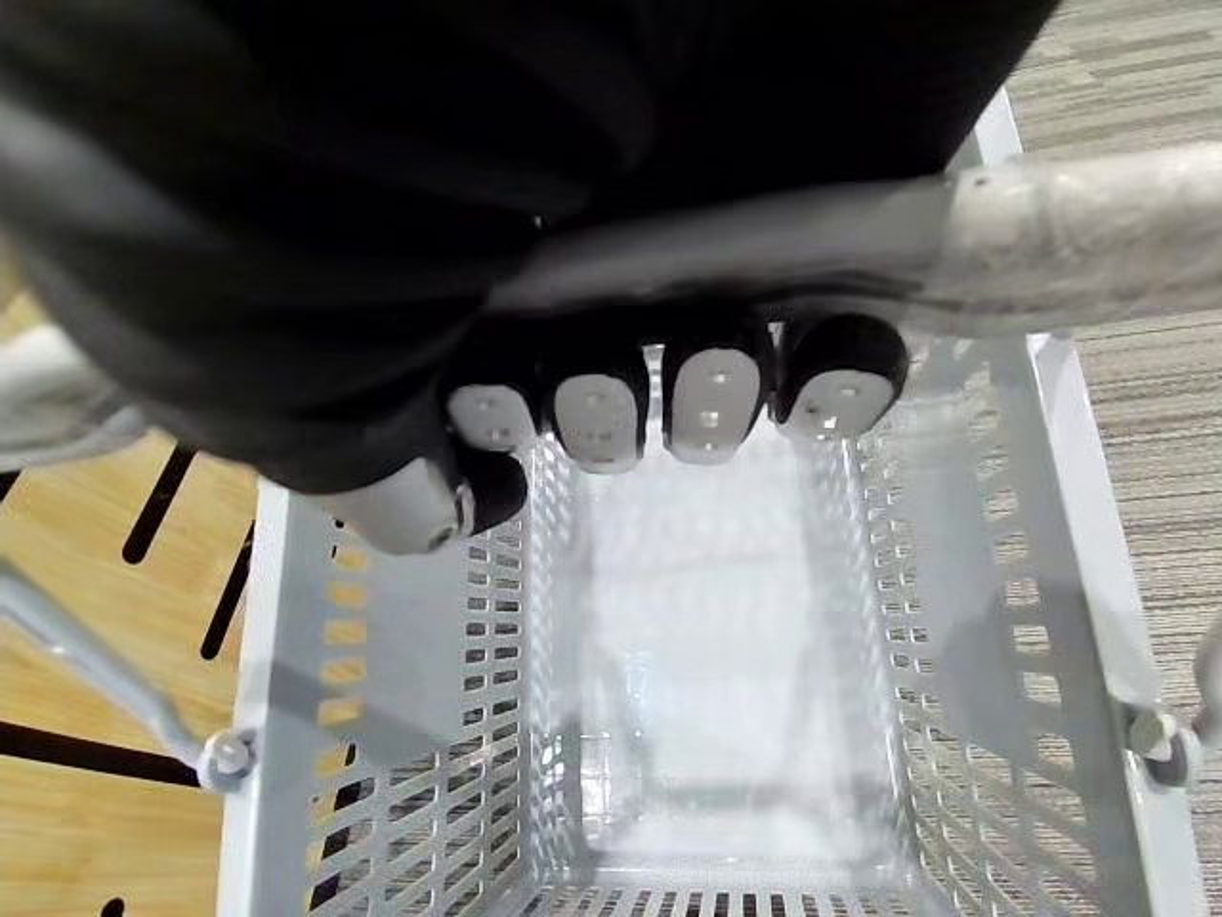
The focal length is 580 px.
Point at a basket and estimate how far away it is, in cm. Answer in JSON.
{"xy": [821, 679], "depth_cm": 33.2}
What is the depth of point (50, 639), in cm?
17.8
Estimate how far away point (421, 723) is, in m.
0.253
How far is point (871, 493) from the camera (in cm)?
33.9
